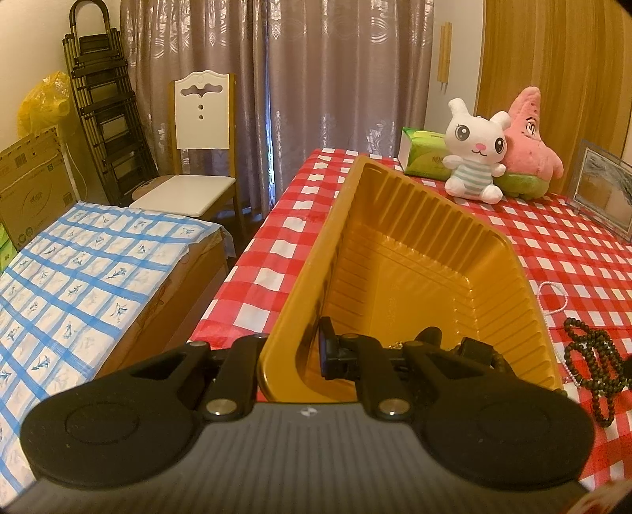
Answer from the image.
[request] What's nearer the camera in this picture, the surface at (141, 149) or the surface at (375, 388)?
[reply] surface at (375, 388)
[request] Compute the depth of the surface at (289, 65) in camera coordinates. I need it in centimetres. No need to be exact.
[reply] 130
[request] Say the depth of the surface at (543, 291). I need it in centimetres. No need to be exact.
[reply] 30
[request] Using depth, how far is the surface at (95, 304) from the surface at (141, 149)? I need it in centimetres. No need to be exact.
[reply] 159
